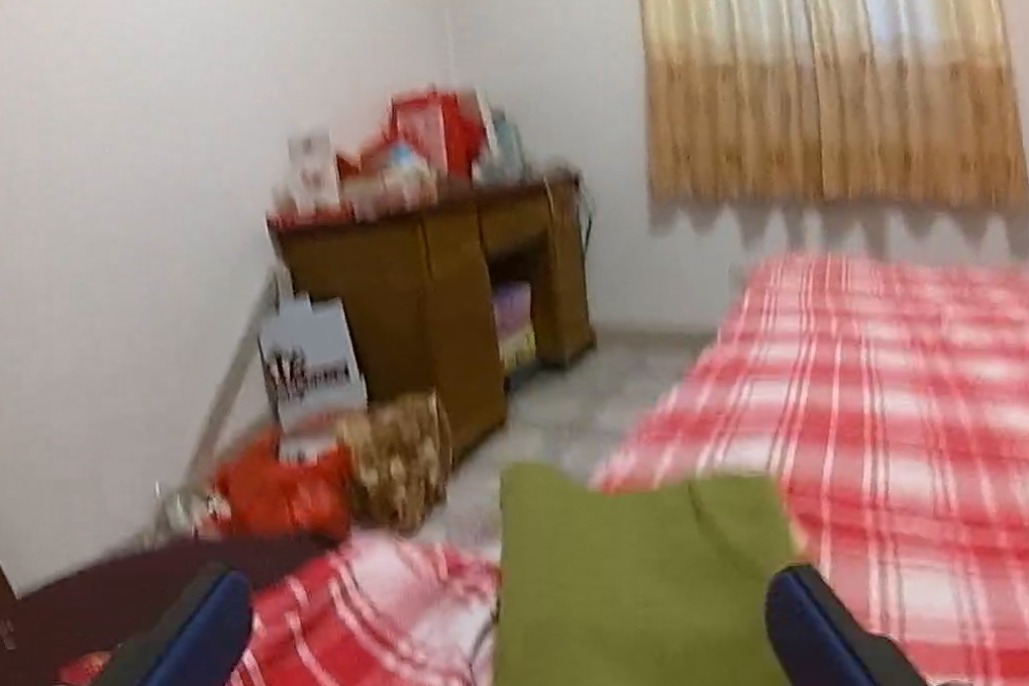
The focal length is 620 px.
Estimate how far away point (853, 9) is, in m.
1.638
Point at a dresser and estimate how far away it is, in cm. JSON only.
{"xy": [412, 279], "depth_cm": 167.3}
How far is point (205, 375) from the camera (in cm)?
165.1
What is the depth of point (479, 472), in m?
1.784
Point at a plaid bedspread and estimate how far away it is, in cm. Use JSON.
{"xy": [990, 457], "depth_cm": 46.9}
